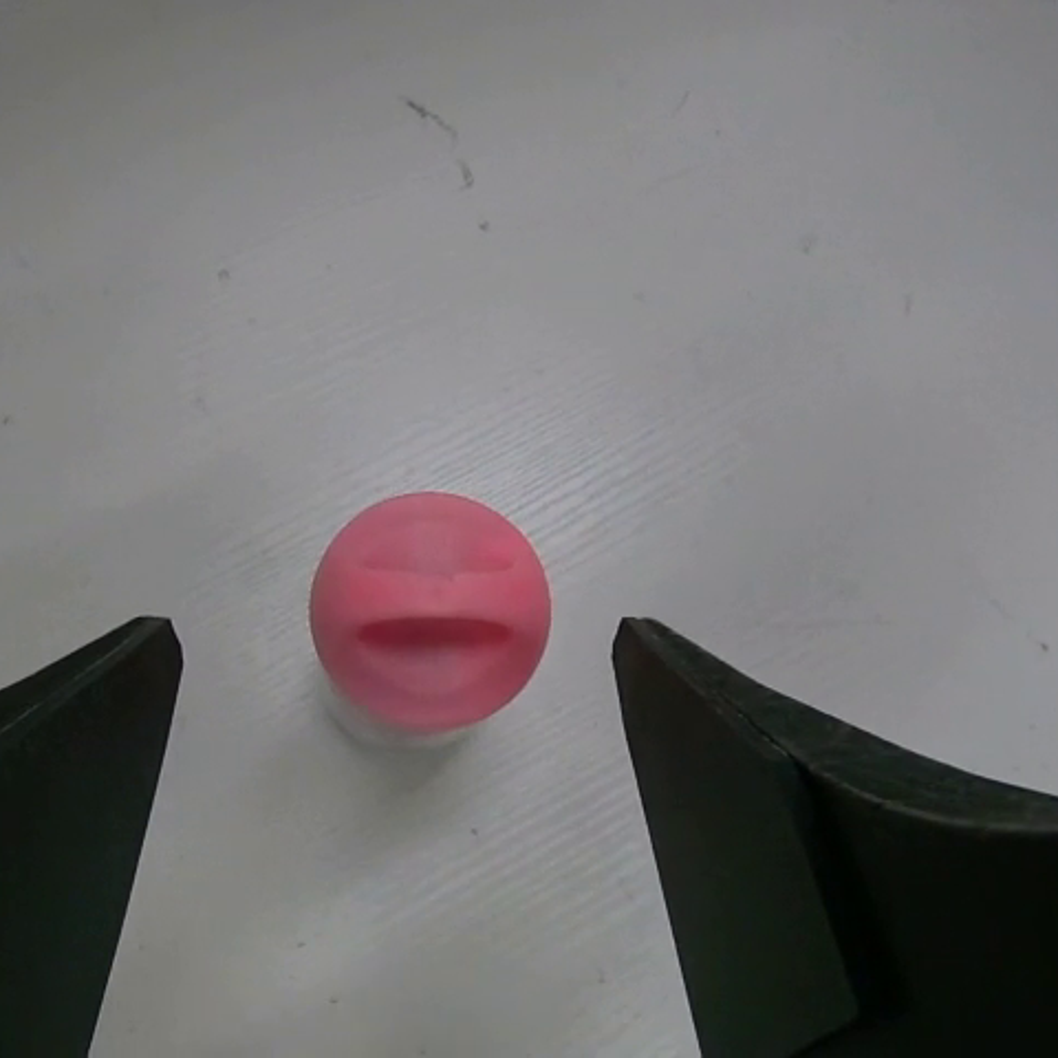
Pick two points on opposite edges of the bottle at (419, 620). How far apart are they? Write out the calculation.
True size ≈ 4.1 cm
Opposite edges: (309, 620), (549, 620)
Apparent size = 549 - 309 = 240 px
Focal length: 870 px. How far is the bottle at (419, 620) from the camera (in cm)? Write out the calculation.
Depth = focal length · true size / apparent size = 870 · 4.1 / 240 = 14.9 cm
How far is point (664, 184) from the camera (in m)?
0.312
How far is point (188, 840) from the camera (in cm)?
24.8
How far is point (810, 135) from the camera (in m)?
0.320
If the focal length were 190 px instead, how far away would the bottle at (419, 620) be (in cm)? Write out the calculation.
Depth = focal length · true size / apparent size = 190 · 4.1 / 240 = 3.2 cm
